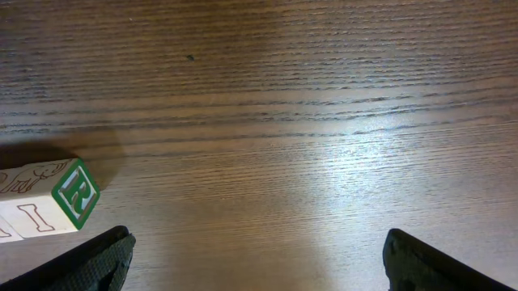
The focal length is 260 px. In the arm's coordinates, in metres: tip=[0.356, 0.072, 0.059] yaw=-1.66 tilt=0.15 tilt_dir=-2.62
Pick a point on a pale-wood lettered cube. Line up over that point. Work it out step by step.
Pale-wood lettered cube: at (49, 190)
Spot straight below the gripper: (247, 144)
Gap right in the image ≈ -0.098 m
Gap up in the image ≈ -0.006 m
Image right, in the arm's axes = (cos(yaw), sin(yaw)) = (cos(-1.66), sin(-1.66)) = (-0.089, -0.996)
Image up, in the arm's axes = (-sin(yaw), cos(yaw)) = (0.996, -0.089)
Move = gap right · image right + gap up · image up = -0.098 · (-0.089, -0.996) + (-0.006) · (0.996, -0.089) = (0.003, 0.098) m
New position = tip + move = (0.356, 0.072) + (0.003, 0.098) = (0.359, 0.170) m
Length of the move = √(0.003² + 0.098²) = 0.098 m
Lined up to begin with (within 0.02 m)? 0.098 ≥ 0.02, so no
